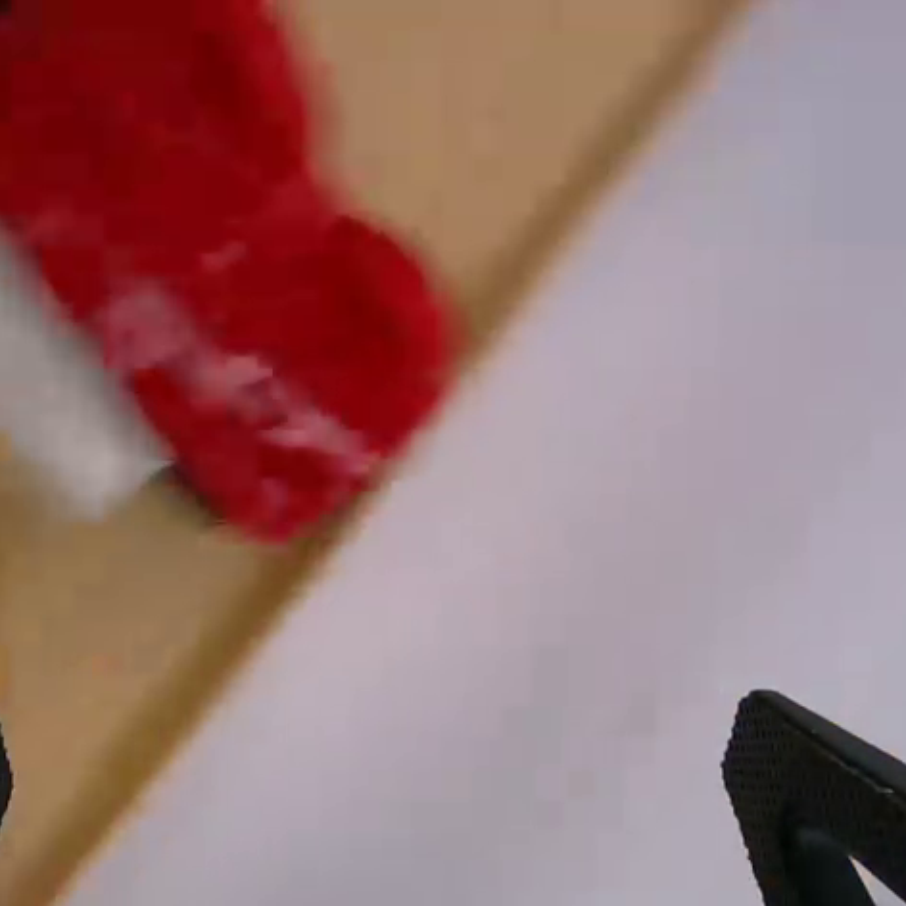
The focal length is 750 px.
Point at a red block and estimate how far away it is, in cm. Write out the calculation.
Position in the image: (256, 327)
Opposite edges: (75, 317), (311, 146)
Size in the image = √((311 − 75)² + (317 − 146)²) = 291 px
Actual size ≈ 5.0 cm
Depth = focal length × actual size ÷ size in the image = 750 × 5.0 ÷ 291 = 12.9 cm
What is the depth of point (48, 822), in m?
0.157
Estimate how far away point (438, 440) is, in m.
0.185
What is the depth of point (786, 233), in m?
0.226
